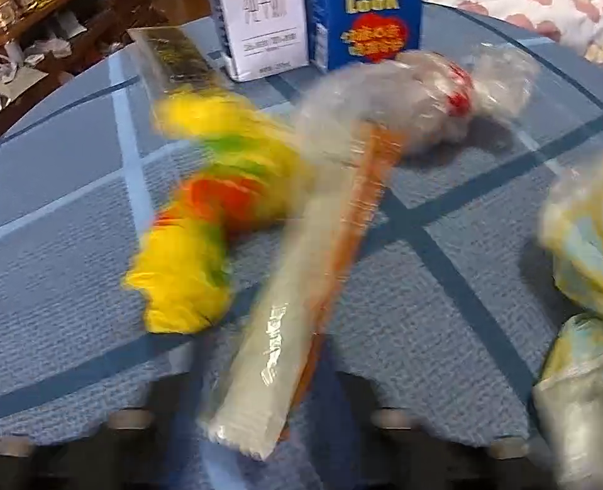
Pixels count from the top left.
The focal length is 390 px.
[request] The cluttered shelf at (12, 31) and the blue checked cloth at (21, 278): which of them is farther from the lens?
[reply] The cluttered shelf
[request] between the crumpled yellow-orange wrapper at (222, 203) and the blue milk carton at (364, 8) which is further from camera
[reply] The blue milk carton
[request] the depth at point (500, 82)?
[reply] About 17 centimetres
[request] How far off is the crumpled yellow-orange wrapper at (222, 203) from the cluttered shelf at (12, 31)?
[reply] About 119 centimetres
